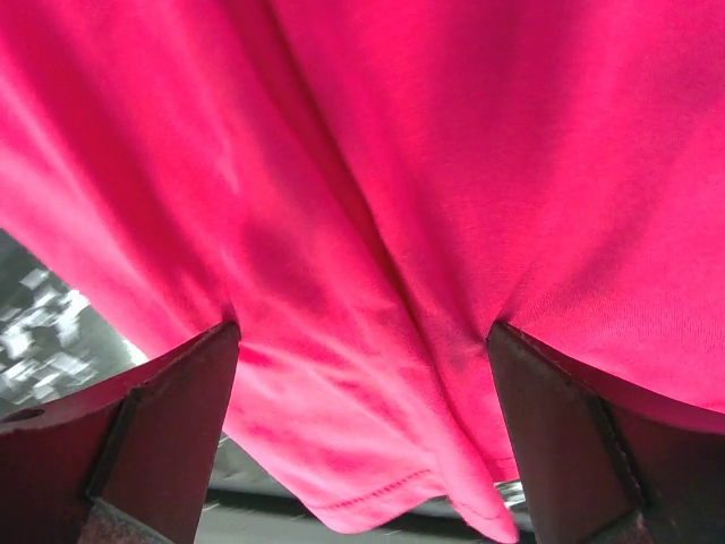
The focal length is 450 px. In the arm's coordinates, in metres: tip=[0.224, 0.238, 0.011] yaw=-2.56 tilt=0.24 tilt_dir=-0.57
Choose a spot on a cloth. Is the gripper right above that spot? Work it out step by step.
Cloth: pixel (358, 180)
Going straight down, the gripper lands at: (361, 334)
Offset right in the image ≈ 0.000 m
Offset up in the image ≈ 0.056 m
Image right, in the arm's axes = (cos(yaw), sin(yaw)) = (cos(-2.56), sin(-2.56)) = (-0.836, -0.549)
Image up, in the arm's axes = (-sin(yaw), cos(yaw)) = (0.549, -0.836)
Move = offset right · image right + offset up · image up = 0.000 · (-0.836, -0.549) + 0.056 · (0.549, -0.836) = (0.031, -0.047) m
Goal = tip + move = (0.224, 0.238) + (0.031, -0.047) = (0.255, 0.191) m
Distance to move = √(0.031² + (-0.047)²) = 0.056 m
Lined up (within 0.02 m)? 0.056 ≥ 0.02, so no
